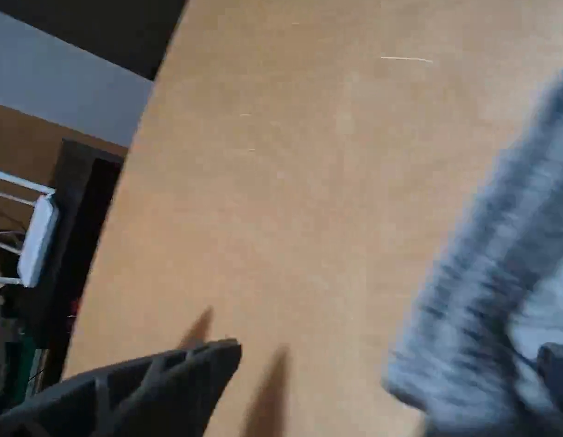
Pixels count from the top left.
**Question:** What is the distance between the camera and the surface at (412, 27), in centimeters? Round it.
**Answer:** 24 centimeters

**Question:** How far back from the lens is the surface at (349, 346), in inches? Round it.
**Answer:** 9 inches

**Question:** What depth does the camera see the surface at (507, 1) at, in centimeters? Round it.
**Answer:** 20 centimeters

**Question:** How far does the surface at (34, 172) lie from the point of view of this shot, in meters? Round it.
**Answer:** 1.29 meters

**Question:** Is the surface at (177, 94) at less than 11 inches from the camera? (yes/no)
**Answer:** no

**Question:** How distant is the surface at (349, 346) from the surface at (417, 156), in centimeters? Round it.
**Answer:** 10 centimeters

